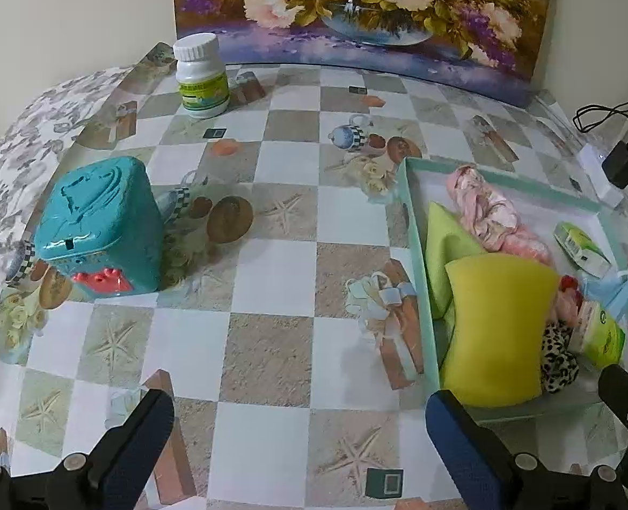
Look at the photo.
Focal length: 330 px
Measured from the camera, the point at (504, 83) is 44.9 cm away.
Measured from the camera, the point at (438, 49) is 42.9 cm away.
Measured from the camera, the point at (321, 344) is 22.7 cm away.
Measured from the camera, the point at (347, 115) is 38.3 cm away.
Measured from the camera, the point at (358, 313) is 24.2 cm away.
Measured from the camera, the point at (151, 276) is 22.9 cm away.
